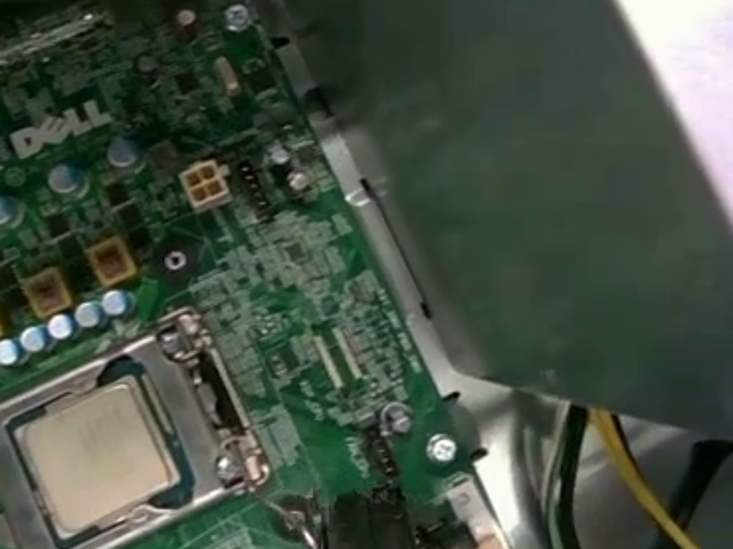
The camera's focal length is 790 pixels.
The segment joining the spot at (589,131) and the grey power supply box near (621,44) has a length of 16 millimetres.
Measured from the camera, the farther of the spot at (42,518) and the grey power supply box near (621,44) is the spot at (42,518).
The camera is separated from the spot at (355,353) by 216 millimetres.
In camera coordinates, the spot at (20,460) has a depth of 197 millimetres.
